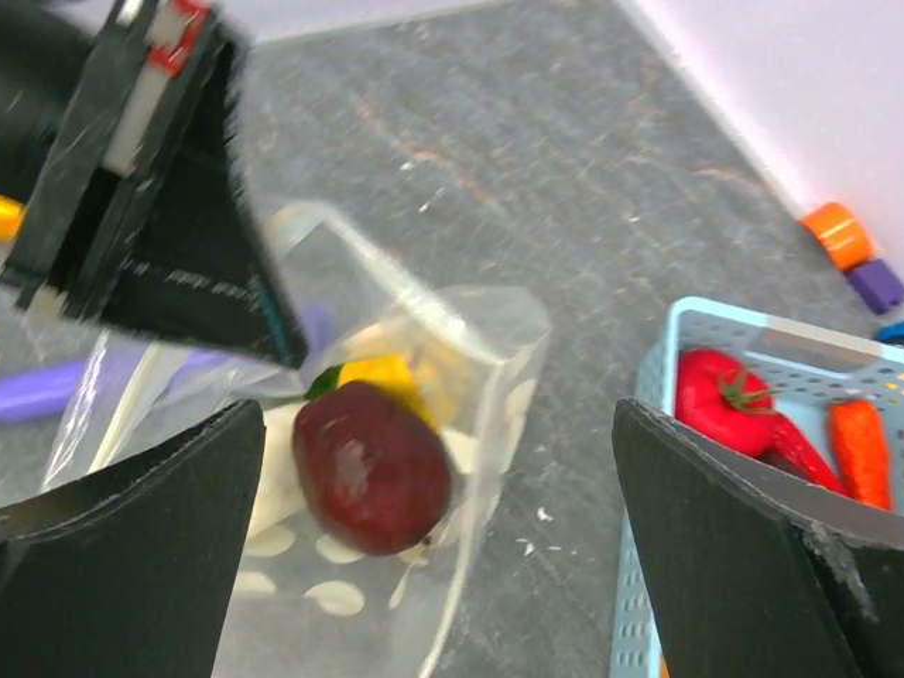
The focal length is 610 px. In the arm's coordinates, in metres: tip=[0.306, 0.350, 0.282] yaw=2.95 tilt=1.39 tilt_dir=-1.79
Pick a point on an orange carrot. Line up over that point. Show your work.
Orange carrot: pixel (858, 424)
Spot straight below the gripper: (398, 534)
Error right in the image ~ 0.325 m
Error up in the image ~ 0.097 m
Image right, in the arm's axes = (cos(yaw), sin(yaw)) = (cos(2.95), sin(2.95)) = (-0.982, 0.190)
Image up, in the arm's axes = (-sin(yaw), cos(yaw)) = (-0.190, -0.982)
Move = error right * image right + error up * image up = 0.325 * (-0.982, 0.190) + 0.097 * (-0.190, -0.982) = (-0.338, -0.034) m
Target = tip + move = (0.306, 0.350) + (-0.338, -0.034) = (-0.032, 0.316) m
Length of the move = sqrt((-0.338)**2 + (-0.034)**2) = 0.340 m
Lined up already (within 0.02 m)? 0.340 >= 0.02, so no
